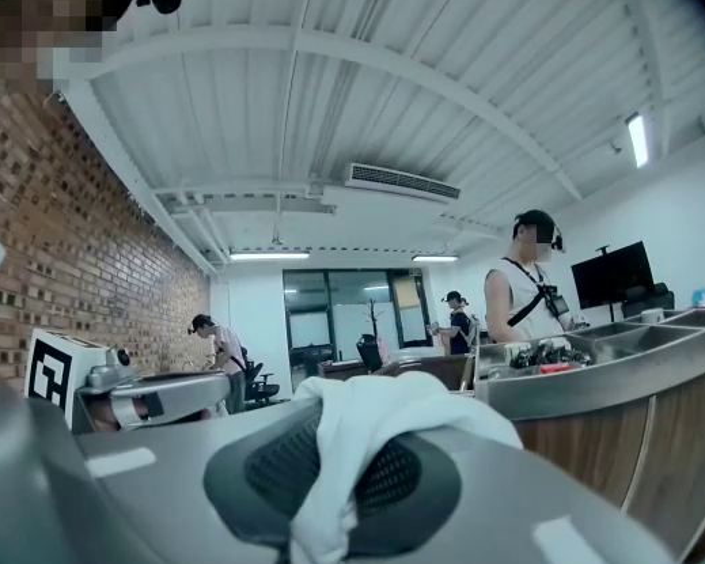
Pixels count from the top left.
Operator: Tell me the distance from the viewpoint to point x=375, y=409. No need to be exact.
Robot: From the viewpoint of this photo, point x=375, y=409 is 9 cm away.
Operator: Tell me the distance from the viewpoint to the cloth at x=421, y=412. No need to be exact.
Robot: From the viewpoint of this photo, the cloth at x=421, y=412 is 9 cm away.
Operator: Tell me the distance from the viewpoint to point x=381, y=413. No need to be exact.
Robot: From the viewpoint of this photo, point x=381, y=413 is 9 cm away.
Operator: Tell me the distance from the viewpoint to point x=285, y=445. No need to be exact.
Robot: From the viewpoint of this photo, point x=285, y=445 is 6 cm away.
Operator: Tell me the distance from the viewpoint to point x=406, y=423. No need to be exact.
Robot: From the viewpoint of this photo, point x=406, y=423 is 8 cm away.
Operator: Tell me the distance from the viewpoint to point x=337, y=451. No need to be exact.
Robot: From the viewpoint of this photo, point x=337, y=451 is 8 cm away.
